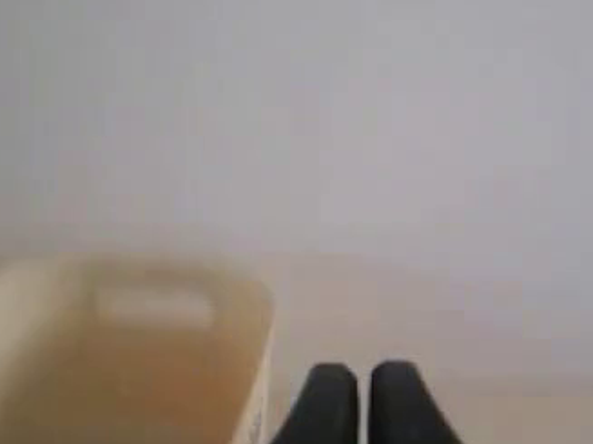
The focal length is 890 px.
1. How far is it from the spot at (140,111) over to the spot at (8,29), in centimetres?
~8.6 cm.
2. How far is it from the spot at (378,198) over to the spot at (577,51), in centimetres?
~15.7 cm.
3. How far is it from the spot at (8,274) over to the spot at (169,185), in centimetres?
~10.9 cm.
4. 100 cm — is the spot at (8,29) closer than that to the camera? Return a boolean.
True
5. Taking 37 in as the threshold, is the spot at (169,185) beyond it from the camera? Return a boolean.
False
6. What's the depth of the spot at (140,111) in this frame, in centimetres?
~55.6 cm.
